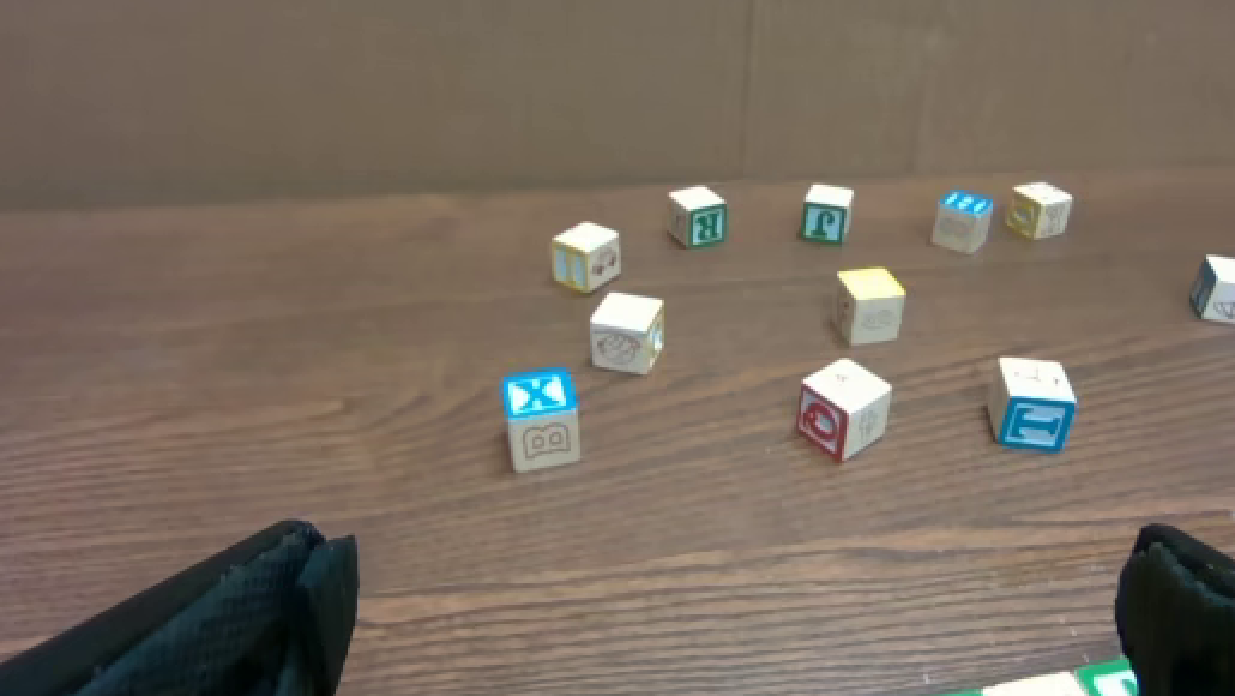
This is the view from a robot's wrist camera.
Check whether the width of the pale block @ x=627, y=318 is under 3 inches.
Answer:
yes
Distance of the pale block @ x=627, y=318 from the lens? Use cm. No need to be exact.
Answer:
39
